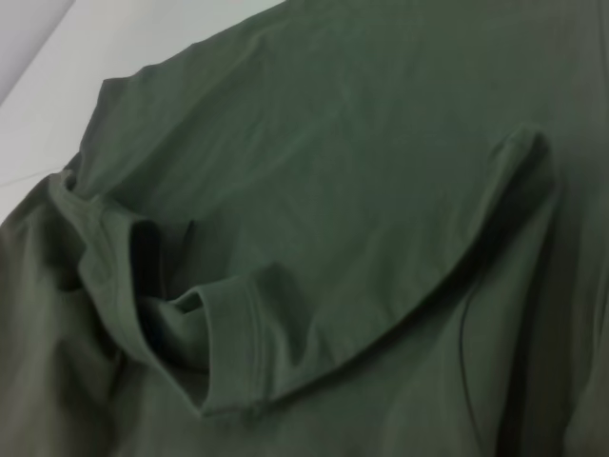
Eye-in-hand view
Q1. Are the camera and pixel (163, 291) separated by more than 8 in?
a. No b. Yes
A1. b. Yes

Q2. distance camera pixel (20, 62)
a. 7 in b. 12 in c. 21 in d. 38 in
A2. d. 38 in

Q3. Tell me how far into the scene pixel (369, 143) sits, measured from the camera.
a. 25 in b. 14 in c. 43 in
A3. b. 14 in

